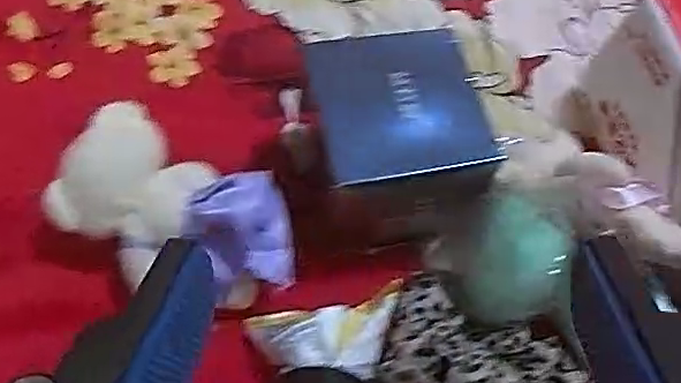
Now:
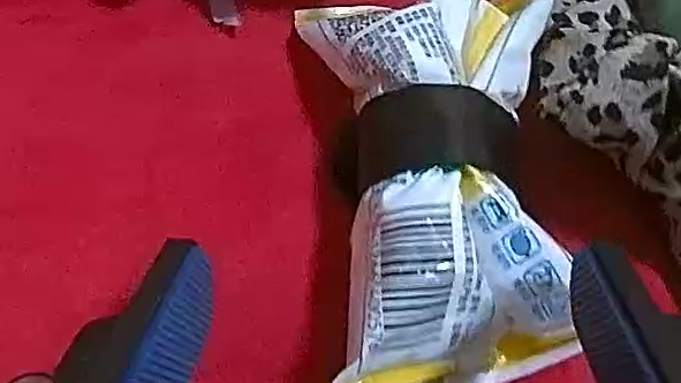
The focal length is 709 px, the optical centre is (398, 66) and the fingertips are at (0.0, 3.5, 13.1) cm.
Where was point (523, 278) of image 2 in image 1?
out of view
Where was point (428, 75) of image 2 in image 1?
[310, 361]
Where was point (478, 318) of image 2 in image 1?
out of view
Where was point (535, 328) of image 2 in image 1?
out of view
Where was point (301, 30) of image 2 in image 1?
[248, 332]
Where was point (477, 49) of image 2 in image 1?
[344, 339]
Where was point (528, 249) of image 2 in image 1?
out of view
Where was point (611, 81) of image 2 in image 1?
[408, 357]
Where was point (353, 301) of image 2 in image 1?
out of view
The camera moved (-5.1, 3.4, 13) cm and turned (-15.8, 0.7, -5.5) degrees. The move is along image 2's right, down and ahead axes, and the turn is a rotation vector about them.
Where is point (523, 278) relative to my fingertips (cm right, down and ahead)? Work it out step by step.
Same point in image 1: out of view, so can't triangulate
Depth by eye ≈ 12.9 cm
Right of the camera ≈ 2.4 cm
Down from the camera ≈ 4.0 cm
Offset = (right, down, depth) - fingertips = (2.4, 4.0, 12.9) - (0.0, 3.5, 13.1) = (2.4, 0.5, -0.2) cm
Would the fingertips close on that exact spot? maybe
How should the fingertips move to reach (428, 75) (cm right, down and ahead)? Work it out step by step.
Same point in image 1: (310, 361)
Lens distortion: too large to triangulate
Depth by eye ≈ 14.7 cm
Right of the camera = (x - centre x) × depth / focal length = (428 - 398) × 14.7 / 709 = 0.6 cm
Down from the camera = (y - centre y) × depth / focal length = (75 - 66) × 14.7 / 709 = 0.2 cm
Offset = (right, down, depth) - fingertips = (0.6, 0.2, 14.7) - (0.0, 3.5, 13.1) = (0.6, -3.3, 1.6) cm
Would the fingertips close on that exact spot? no
